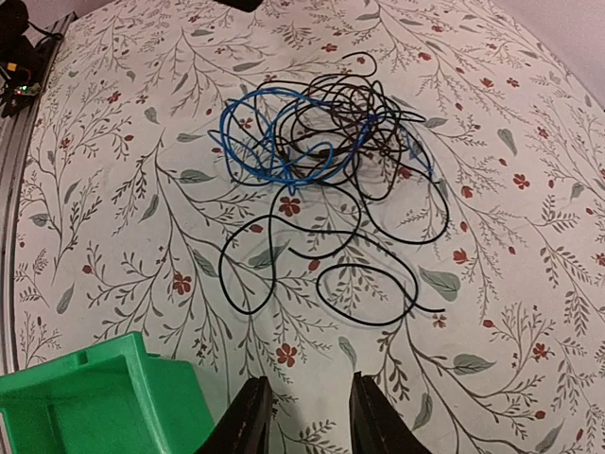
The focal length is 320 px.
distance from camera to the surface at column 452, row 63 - 11.8 inches
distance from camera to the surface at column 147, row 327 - 7.9 inches
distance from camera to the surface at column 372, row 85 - 11.2 inches
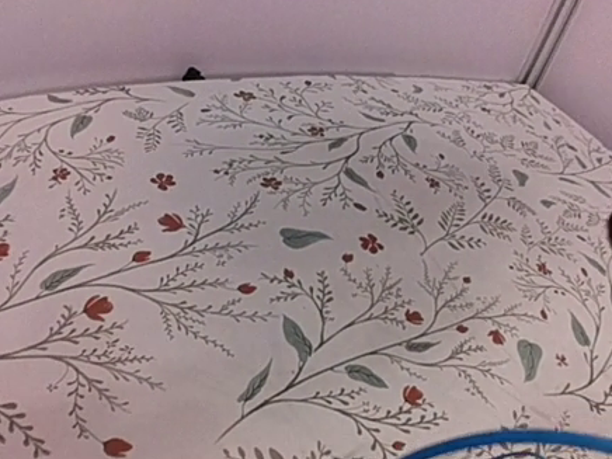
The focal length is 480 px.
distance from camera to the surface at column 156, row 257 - 10.2 inches
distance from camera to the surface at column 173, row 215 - 11.2 inches
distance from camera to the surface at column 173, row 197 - 11.7 inches
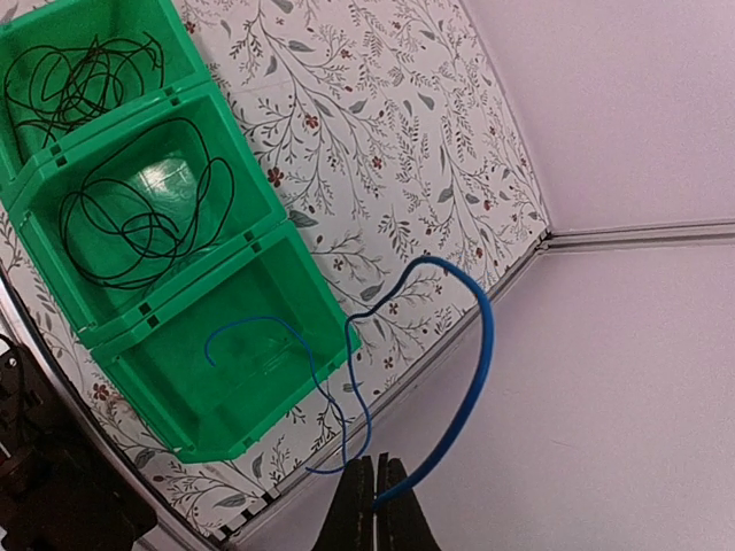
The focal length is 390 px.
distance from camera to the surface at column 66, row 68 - 9.2 inches
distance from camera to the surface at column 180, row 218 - 12.0 inches
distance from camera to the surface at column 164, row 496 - 11.2 inches
